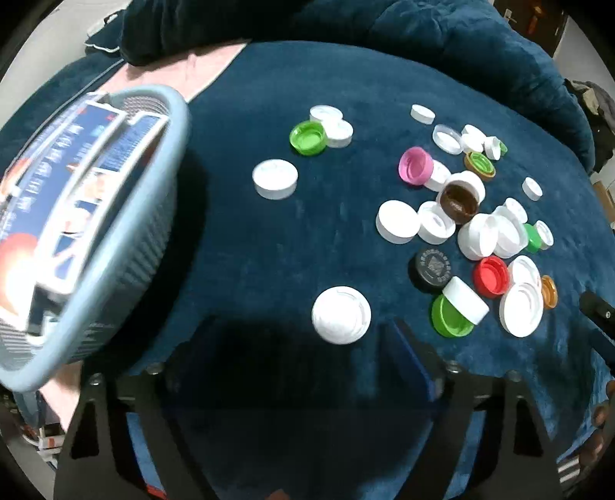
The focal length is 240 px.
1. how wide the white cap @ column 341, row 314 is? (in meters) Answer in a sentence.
Measured across, the white cap @ column 341, row 314 comes to 0.031 meters.
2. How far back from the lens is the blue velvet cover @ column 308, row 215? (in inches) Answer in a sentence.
The estimated depth of the blue velvet cover @ column 308, row 215 from the camera is 6.1 inches.
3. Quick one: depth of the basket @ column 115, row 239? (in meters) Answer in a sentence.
The z-distance from the camera to the basket @ column 115, row 239 is 0.066 meters.
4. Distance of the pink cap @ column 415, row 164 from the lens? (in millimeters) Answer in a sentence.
From where the picture was taken, the pink cap @ column 415, row 164 is about 163 millimeters away.
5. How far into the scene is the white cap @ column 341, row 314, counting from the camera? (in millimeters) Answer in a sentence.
The white cap @ column 341, row 314 is at a depth of 119 millimeters.
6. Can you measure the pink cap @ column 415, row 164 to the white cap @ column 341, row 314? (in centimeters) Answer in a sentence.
The pink cap @ column 415, row 164 and the white cap @ column 341, row 314 sit about 13.1 centimeters from each other.
